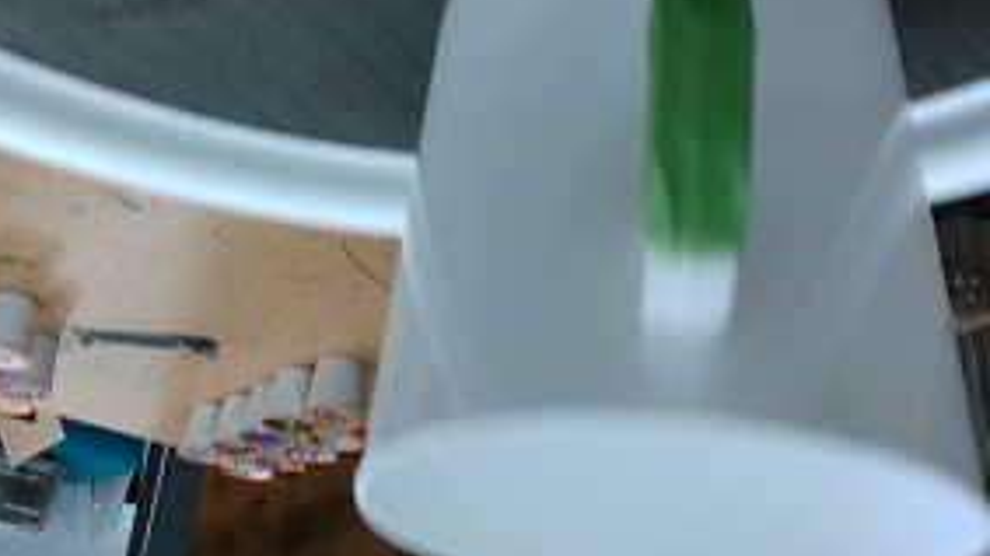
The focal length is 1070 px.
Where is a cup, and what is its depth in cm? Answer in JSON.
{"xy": [676, 204], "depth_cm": 8.6}
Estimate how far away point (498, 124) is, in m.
0.129
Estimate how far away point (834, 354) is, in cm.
10.3
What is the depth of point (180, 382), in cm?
93.9
